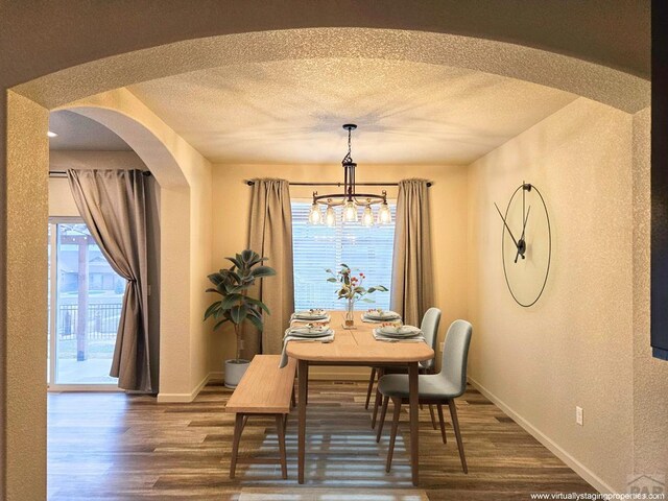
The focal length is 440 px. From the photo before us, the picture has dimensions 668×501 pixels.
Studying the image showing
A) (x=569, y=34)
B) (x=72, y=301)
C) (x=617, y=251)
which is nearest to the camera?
(x=569, y=34)

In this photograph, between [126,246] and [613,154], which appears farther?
[126,246]

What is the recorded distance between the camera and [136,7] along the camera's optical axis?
1533 millimetres

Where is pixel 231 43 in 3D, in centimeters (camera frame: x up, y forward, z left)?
(74, 156, 37)

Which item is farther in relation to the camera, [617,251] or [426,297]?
[426,297]

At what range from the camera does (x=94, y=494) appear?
2.57 meters

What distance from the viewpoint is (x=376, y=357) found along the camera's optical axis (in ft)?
8.25

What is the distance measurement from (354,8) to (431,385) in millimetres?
2381

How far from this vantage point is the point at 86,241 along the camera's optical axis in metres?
4.55

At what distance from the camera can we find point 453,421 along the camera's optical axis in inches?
113

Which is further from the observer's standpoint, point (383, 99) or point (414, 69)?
point (383, 99)

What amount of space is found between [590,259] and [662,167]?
5.78ft

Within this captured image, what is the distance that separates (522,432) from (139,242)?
387cm

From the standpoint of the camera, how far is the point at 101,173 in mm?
4406

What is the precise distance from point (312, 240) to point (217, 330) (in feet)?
4.90

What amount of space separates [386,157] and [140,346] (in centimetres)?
320

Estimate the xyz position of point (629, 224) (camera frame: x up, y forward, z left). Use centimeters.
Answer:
(14, 233, -157)

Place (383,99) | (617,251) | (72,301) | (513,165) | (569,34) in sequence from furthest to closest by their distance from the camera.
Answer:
1. (72,301)
2. (513,165)
3. (383,99)
4. (617,251)
5. (569,34)

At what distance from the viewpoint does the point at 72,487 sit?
2.63m

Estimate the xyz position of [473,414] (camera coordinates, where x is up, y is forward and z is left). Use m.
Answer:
(-1.45, 3.87, -1.23)

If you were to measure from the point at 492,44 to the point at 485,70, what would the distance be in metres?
0.22

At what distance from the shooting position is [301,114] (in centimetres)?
323

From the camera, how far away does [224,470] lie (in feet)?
9.35
